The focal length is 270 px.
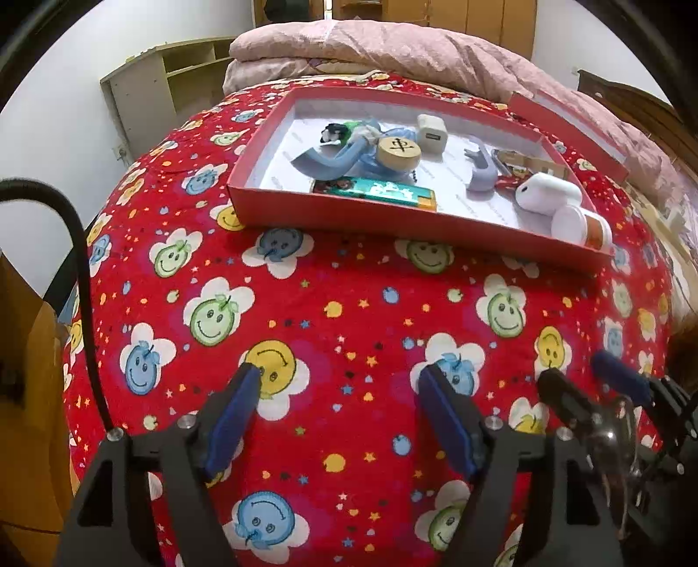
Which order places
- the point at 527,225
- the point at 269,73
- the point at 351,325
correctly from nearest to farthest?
1. the point at 351,325
2. the point at 527,225
3. the point at 269,73

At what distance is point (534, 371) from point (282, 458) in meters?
0.137

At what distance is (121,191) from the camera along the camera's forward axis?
0.190 meters

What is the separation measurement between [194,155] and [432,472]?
0.299 meters

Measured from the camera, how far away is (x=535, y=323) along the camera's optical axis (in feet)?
0.418

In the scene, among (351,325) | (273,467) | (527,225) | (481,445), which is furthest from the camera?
(527,225)

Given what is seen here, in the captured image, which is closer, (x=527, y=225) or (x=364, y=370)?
(x=364, y=370)

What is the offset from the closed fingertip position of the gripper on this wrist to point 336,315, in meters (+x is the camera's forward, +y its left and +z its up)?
(0.002, 0.000, 0.027)

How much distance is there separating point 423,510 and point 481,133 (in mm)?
320

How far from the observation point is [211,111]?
1.028 feet

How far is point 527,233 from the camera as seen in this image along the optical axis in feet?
0.391

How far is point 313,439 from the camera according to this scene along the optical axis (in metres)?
0.106

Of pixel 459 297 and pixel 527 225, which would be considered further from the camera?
pixel 527 225

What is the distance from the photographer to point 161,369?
0.116m

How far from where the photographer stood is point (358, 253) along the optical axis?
0.148 m

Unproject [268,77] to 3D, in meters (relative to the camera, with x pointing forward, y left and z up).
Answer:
(0.558, 0.199, 0.640)

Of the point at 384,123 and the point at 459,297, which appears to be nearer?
the point at 459,297

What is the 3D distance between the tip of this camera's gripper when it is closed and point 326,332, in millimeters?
19

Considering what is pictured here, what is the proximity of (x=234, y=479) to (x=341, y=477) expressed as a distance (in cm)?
5.0

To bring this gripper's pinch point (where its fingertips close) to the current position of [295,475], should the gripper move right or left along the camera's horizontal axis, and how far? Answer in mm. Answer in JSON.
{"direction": "left", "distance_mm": 18}

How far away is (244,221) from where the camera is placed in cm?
15.3

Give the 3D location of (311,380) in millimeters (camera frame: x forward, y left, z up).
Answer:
(118, 12, -38)

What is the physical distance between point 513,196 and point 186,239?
252mm

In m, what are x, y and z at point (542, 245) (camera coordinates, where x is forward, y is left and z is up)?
(0.126, -0.125, 0.033)

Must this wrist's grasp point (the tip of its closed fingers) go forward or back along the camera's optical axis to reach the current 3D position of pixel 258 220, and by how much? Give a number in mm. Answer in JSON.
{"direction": "forward", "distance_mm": 20}

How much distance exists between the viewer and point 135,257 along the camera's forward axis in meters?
0.146

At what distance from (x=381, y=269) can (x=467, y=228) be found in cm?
5.3
